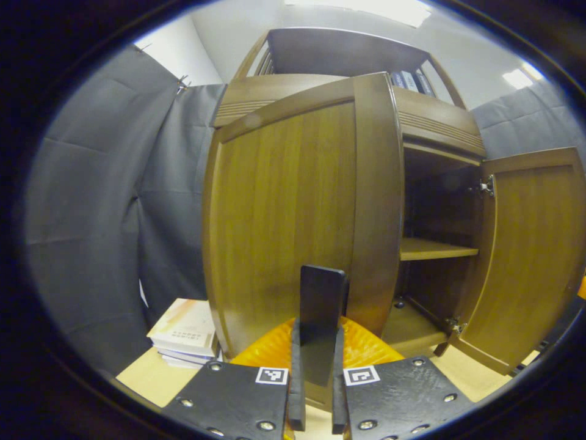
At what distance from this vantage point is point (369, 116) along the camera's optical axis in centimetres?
12.9

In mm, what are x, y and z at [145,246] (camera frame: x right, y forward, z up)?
(-718, 742, -139)

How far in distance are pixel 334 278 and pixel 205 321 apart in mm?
549

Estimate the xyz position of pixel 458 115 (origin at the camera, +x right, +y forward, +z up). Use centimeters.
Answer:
(38.7, 27.4, 29.2)

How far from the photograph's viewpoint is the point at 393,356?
0.069 metres

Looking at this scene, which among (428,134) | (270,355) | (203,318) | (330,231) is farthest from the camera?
(203,318)

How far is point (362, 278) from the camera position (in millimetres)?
135

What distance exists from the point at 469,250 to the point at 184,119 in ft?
4.555

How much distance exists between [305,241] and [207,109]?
1.216 meters

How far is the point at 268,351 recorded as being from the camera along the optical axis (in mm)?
91

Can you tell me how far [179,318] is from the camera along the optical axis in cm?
45.2

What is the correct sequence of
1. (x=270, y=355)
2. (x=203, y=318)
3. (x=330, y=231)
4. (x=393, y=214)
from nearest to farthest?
(x=270, y=355) → (x=393, y=214) → (x=330, y=231) → (x=203, y=318)

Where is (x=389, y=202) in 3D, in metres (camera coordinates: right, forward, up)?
(0.066, 0.123, 0.014)

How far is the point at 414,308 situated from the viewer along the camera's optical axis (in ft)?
1.748

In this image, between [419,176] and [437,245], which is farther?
[419,176]

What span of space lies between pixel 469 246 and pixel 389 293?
40.2cm

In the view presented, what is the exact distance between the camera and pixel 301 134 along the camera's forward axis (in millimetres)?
172

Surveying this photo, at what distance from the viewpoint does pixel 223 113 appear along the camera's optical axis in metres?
0.299

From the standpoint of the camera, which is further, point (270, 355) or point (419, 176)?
point (419, 176)

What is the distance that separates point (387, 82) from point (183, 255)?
0.997m

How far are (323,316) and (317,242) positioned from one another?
0.227 ft

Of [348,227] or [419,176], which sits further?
[419,176]

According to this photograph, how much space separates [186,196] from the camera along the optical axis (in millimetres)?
848
